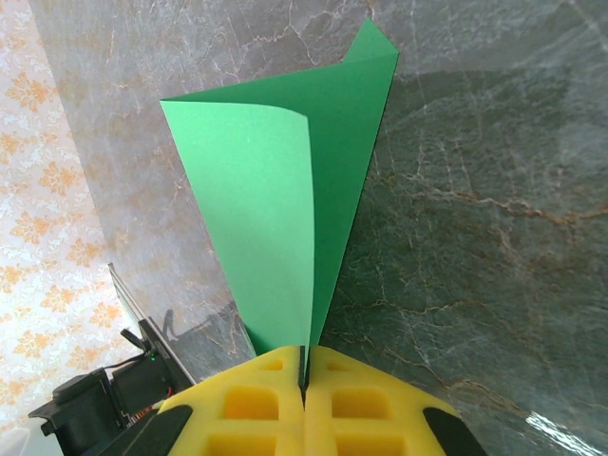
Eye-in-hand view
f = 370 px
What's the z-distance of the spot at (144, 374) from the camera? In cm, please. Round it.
46
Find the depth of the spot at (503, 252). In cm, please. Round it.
8
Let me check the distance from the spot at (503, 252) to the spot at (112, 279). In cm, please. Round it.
78
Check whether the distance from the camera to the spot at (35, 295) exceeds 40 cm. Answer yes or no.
yes
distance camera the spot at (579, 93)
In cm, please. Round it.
6
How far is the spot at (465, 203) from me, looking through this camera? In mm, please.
88
